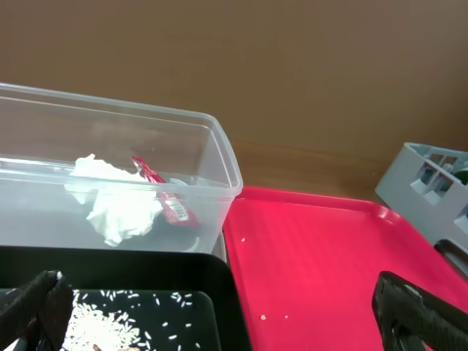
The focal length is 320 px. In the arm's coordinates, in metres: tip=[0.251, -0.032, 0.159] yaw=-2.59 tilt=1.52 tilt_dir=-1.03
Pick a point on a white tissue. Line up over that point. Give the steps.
White tissue: at (126, 209)
Spot straight below the gripper: below the picture
Gap right in the picture ≈ -0.062 m
Gap up in the picture ≈ 0.158 m
Picture right, in the arm's axes = (cos(yaw), sin(yaw)) = (cos(-2.59), sin(-2.59)) = (-0.852, -0.524)
Picture up, in the arm's axes = (-sin(yaw), cos(yaw)) = (0.524, -0.852)
Move = gap right × picture right + gap up × picture up = -0.062 × (-0.852, -0.524) + 0.158 × (0.524, -0.852) = (0.136, -0.102) m
Goal = tip + move = (0.251, -0.032) + (0.136, -0.102) = (0.387, -0.134) m
Distance to move = √(0.136² + (-0.102)²) = 0.170 m
Lined up before moving (within 0.02 m)? 0.170 ≥ 0.02, so no
